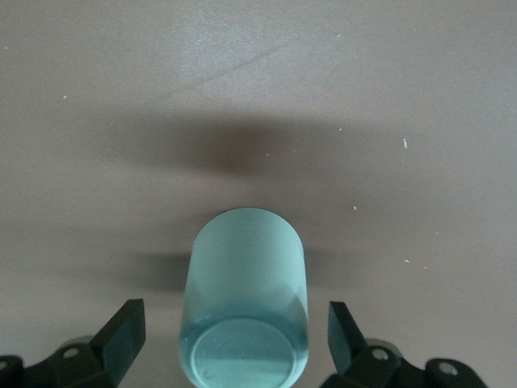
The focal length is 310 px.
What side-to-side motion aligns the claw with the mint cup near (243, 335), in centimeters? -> Roughly 0.4 centimeters to the right for the mint cup.
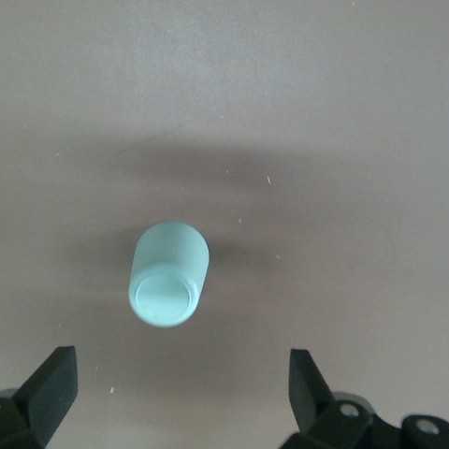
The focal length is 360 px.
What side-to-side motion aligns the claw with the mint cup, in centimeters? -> Roughly 2.0 centimeters to the left for the mint cup.
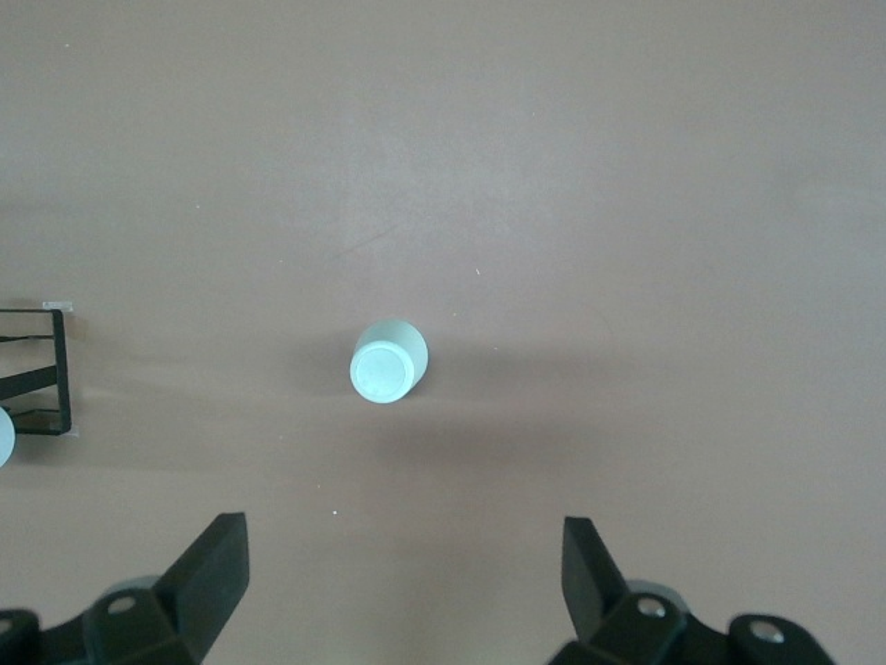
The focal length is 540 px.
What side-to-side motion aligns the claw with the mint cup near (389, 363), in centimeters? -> Roughly 3.6 centimeters to the left for the mint cup near (389, 363).
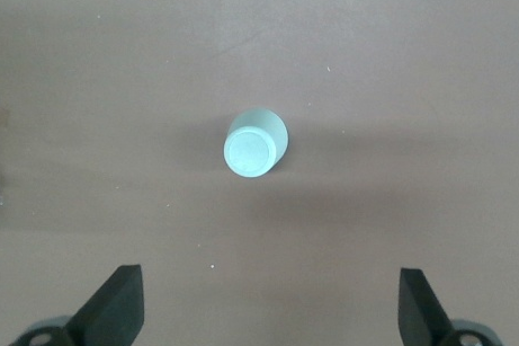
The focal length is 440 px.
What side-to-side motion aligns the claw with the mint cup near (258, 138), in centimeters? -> Roughly 3.5 centimeters to the left for the mint cup near (258, 138).
